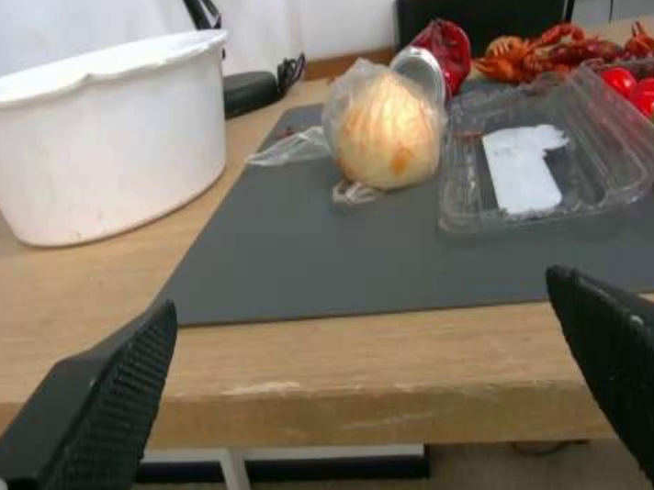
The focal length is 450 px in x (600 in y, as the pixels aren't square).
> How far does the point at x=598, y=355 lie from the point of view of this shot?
Estimated at 3.9 inches.
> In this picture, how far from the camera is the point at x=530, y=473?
It's 40.8 inches away.
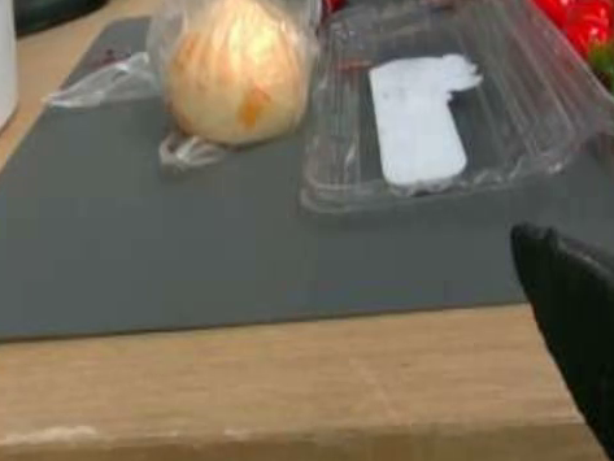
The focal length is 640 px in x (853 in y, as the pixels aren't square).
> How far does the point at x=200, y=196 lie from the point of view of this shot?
Estimated at 11.1 inches.
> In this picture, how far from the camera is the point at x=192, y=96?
It's 12.2 inches away.
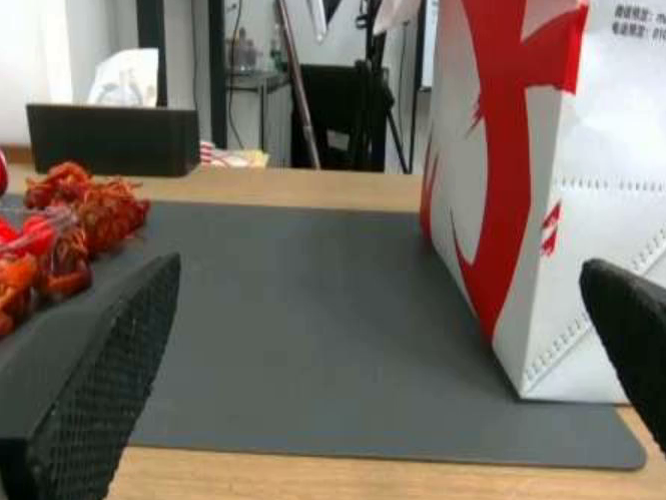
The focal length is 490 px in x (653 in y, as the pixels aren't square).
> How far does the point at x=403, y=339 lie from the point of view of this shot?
Estimated at 13.4 inches.
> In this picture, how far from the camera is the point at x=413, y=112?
It's 103.5 inches away.
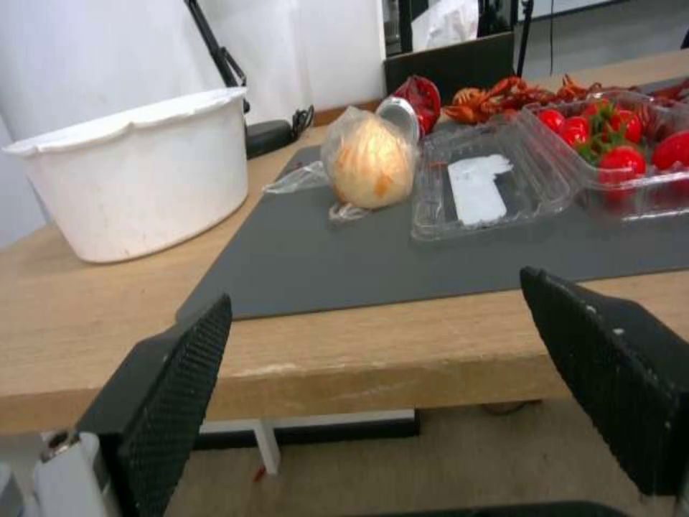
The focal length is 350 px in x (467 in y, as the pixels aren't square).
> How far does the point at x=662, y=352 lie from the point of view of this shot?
Estimated at 2.9 inches.
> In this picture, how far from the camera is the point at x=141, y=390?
It's 2.9 inches away.
